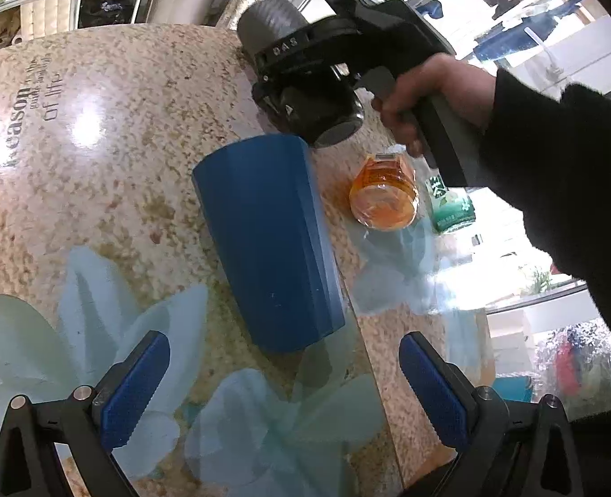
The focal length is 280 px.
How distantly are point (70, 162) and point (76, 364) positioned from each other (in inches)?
5.30

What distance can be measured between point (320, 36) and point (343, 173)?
0.485 ft

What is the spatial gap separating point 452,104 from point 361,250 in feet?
0.53

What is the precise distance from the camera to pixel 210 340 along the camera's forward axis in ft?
0.53

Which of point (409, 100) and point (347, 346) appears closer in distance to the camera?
point (409, 100)

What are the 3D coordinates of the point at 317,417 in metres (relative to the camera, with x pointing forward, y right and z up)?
(0.187, 0.011, -0.132)

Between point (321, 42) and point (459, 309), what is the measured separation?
37.8 cm

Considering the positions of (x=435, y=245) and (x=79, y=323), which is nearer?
(x=79, y=323)

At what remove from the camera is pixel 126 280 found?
0.465 ft

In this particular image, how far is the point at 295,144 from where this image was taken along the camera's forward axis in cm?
14.8

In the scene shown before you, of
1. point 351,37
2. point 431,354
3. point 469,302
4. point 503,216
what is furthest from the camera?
point 503,216

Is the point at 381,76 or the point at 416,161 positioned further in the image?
the point at 416,161

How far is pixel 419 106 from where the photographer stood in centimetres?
15.1

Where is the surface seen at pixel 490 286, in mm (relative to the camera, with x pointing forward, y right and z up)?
(1980, 1603, -315)

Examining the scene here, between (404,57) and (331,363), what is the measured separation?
0.23m

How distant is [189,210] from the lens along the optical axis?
0.18 m

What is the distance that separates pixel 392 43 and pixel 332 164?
0.15 m

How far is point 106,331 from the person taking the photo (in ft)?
0.41

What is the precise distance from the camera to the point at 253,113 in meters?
0.24

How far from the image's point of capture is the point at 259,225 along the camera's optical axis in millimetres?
137

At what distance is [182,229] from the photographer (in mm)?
172

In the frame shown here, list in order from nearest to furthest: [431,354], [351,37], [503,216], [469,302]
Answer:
[431,354]
[351,37]
[469,302]
[503,216]

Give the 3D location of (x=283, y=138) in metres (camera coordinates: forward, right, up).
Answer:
(0.142, -0.012, 0.060)
